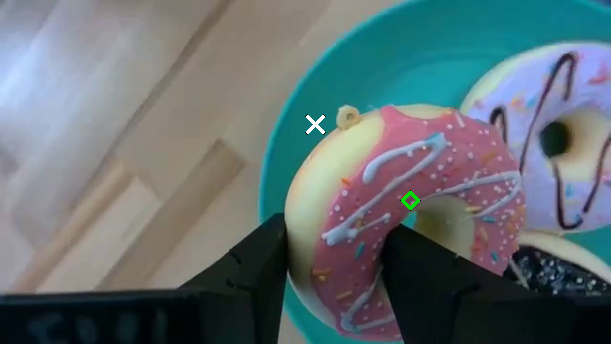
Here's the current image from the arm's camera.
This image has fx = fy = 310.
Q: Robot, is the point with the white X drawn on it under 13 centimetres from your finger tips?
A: Yes
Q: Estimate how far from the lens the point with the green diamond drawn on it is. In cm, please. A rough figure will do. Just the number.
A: 9
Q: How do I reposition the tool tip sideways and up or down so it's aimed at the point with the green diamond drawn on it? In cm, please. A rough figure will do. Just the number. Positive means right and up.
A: [+2, +2]
